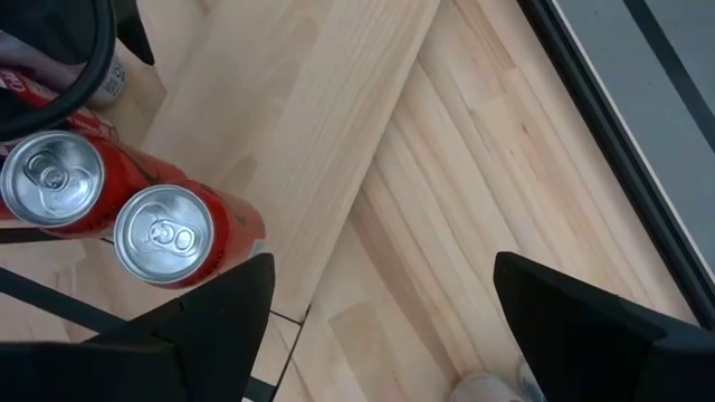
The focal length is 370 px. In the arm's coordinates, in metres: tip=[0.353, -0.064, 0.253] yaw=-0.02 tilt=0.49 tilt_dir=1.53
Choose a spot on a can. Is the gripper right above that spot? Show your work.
Can: pixel (73, 174)
Going straight down, the gripper lands at: (363, 256)
Gap right in the image ≈ -0.167 m
Gap up in the image ≈ 0.046 m
Image right, in the arm's axes = (cos(yaw), sin(yaw)) = (cos(-0.02), sin(-0.02)) = (1.000, -0.020)
Image up, in the arm's axes = (-sin(yaw), cos(yaw)) = (0.020, 1.000)
Move = gap right × image right + gap up × image up = -0.167 × (1.000, -0.020) + 0.046 × (0.020, 1.000) = (-0.166, 0.049) m
New position = tip + move = (0.353, -0.064) + (-0.166, 0.049) = (0.187, -0.015) m
Length of the move = √((-0.166)² + 0.049²) = 0.173 m
Lined up (within 0.02 m)? 0.173 ≥ 0.02, so no
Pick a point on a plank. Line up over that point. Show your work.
Plank: pixel (274, 115)
Going straight down, the gripper lands at: (363, 256)
Gap right in the image ≈ -0.084 m
Gap up in the image ≈ 0.128 m
Image right, in the arm's axes = (cos(yaw), sin(yaw)) = (cos(-0.02), sin(-0.02)) = (1.000, -0.020)
Image up, in the arm's axes = (-sin(yaw), cos(yaw)) = (0.020, 1.000)
Move = gap right × image right + gap up × image up = -0.084 × (1.000, -0.020) + 0.128 × (0.020, 1.000) = (-0.081, 0.130) m
New position = tip + move = (0.353, -0.064) + (-0.081, 0.130) = (0.272, 0.066) m
Length of the move = √((-0.081)² + 0.130²) = 0.153 m
Lined up before moving (within 0.02 m)? 0.153 ≥ 0.02, so no
